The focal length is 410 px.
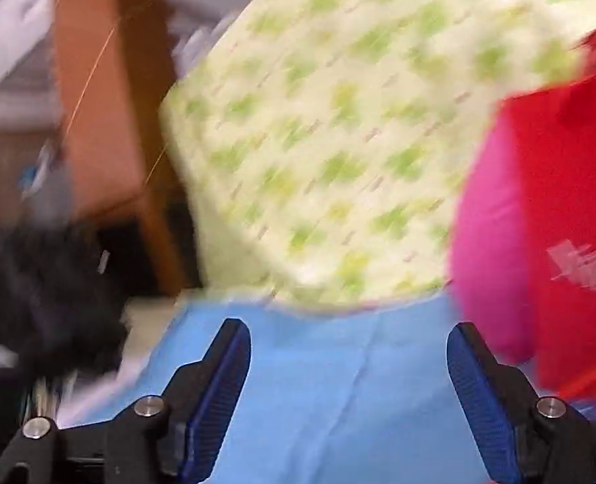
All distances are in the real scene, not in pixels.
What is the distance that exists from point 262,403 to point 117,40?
1234mm

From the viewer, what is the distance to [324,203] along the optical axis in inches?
46.62

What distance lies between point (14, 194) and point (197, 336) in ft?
14.085

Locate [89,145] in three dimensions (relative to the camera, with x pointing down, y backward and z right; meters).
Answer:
(-0.330, -1.292, -0.755)

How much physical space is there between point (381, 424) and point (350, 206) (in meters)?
0.779

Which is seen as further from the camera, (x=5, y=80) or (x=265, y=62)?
(x=5, y=80)

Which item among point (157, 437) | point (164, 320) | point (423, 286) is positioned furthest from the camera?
point (164, 320)

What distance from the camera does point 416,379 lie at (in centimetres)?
52.7

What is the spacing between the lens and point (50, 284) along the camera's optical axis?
34.83 inches

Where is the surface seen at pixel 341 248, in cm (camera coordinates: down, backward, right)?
(1.8, -109.3, 11.7)

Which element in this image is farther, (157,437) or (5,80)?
(5,80)

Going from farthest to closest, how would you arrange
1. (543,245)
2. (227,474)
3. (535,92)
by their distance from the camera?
1. (227,474)
2. (543,245)
3. (535,92)

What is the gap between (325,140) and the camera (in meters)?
1.178

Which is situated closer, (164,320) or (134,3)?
(164,320)

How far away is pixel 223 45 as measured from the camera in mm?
1291

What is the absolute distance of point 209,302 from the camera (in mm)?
989

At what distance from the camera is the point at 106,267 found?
1318mm

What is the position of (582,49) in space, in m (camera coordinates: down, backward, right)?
(-0.275, -0.429, 0.402)

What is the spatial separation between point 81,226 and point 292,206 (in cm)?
76.3

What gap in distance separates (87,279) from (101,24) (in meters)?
0.878

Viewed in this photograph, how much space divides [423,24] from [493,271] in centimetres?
67.7

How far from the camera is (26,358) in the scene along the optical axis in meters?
0.728

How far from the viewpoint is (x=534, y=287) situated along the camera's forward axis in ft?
1.165
